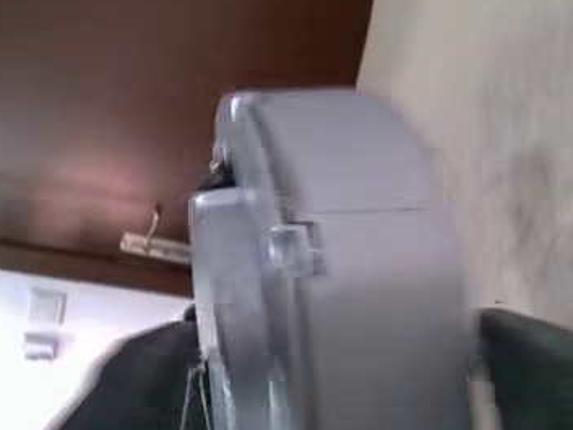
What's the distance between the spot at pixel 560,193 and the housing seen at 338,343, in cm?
It comes to 23 centimeters.
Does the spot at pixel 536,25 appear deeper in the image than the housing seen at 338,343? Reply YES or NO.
YES.
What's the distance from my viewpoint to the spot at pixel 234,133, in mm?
Its depth is about 116 millimeters.
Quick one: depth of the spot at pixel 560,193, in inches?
About 11 inches from the camera.
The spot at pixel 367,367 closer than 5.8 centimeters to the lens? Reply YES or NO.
NO.
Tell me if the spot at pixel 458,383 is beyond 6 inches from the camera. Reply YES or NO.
NO.
